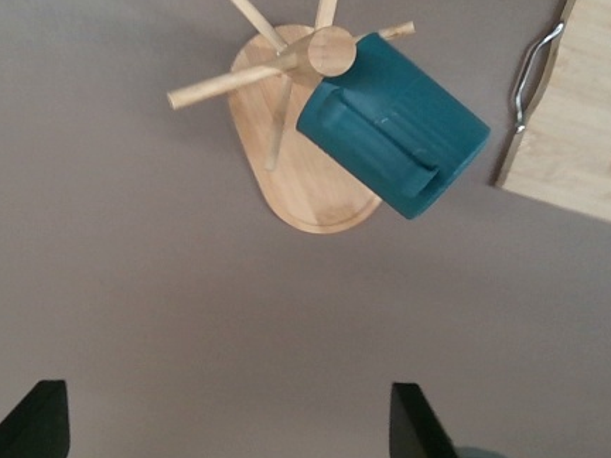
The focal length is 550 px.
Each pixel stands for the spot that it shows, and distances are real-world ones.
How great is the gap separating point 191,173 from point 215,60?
117 millimetres

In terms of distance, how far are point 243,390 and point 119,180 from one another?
279 mm

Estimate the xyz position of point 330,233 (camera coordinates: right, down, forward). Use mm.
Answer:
(26, 5, 600)

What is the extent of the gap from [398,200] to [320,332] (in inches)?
12.95

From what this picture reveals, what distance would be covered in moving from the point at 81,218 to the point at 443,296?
16.06 inches

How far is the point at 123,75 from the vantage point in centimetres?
52.8

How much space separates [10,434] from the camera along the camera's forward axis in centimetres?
11.8

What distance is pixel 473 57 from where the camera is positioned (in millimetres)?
571

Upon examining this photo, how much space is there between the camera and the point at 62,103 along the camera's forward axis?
52.6 cm

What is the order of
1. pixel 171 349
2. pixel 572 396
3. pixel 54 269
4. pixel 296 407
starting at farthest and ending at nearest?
1. pixel 572 396
2. pixel 296 407
3. pixel 171 349
4. pixel 54 269

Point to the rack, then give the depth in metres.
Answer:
(294, 166), 0.565 metres

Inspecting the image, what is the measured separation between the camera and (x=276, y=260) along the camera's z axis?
1.969ft

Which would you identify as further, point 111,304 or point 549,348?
point 549,348

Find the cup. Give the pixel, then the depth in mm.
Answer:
(393, 123), 317 mm

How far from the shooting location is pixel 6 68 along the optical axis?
510 mm

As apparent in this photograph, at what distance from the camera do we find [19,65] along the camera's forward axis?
511 millimetres

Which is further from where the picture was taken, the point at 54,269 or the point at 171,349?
the point at 171,349

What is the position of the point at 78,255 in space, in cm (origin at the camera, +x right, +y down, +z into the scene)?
(-24.2, 2.8, 56.8)

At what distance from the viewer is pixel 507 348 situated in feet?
2.190
